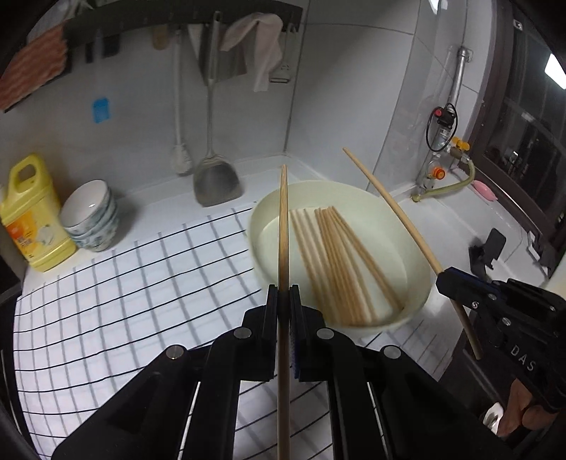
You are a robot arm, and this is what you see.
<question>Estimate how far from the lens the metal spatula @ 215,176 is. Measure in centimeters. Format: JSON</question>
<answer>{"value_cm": 39.1}</answer>
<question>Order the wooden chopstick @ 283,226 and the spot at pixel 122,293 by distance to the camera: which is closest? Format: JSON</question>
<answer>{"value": "wooden chopstick @ 283,226"}</answer>
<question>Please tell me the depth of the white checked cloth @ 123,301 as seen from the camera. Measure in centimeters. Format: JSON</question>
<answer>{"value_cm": 25.2}</answer>
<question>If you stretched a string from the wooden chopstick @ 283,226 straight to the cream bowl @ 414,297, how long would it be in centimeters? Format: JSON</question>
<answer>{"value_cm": 25.3}</answer>
